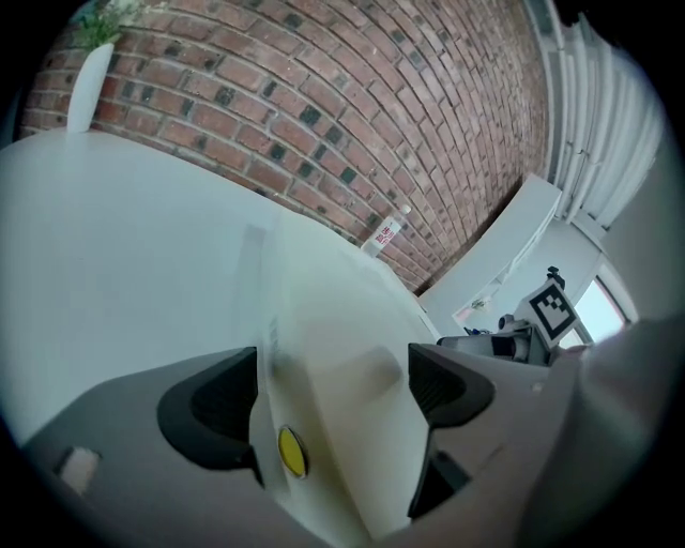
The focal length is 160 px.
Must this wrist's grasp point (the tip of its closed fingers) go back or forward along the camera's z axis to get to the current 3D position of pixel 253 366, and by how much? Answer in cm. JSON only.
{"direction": "back", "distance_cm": 4.5}

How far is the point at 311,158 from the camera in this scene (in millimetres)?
363

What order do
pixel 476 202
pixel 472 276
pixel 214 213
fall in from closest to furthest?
pixel 214 213 → pixel 476 202 → pixel 472 276

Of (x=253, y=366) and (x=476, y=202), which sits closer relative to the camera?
(x=253, y=366)

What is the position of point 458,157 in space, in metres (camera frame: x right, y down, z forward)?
(0.471, -0.459, 0.482)

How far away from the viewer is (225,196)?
264 mm

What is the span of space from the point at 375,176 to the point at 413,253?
49.1 cm

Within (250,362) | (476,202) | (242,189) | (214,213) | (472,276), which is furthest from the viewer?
(472,276)

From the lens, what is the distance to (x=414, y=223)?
2.154 feet

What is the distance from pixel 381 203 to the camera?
533 millimetres

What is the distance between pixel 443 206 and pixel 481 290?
0.591 meters

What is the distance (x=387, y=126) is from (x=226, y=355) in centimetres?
56.4

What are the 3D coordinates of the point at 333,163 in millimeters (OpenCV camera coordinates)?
(-21, -295, 388)

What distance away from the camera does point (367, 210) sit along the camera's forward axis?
1.745 feet

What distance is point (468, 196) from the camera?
25.69 inches

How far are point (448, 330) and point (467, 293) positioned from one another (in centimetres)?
26.1

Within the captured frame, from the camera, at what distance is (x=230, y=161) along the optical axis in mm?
293

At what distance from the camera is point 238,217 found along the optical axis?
252 mm

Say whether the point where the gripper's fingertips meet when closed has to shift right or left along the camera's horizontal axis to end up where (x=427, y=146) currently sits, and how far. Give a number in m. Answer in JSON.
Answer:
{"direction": "right", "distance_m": 0.282}

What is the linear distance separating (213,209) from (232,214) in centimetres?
3.5

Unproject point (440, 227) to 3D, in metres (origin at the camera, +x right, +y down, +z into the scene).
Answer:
(0.513, -0.231, 0.743)

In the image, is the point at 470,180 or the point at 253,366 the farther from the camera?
the point at 470,180

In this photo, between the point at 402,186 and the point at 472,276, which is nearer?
the point at 402,186

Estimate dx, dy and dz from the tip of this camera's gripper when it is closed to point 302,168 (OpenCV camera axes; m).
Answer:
(-0.108, -0.322, 0.261)

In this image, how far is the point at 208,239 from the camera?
0.584 feet

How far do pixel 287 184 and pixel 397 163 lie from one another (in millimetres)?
346

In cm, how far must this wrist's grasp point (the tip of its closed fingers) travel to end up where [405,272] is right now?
87.9
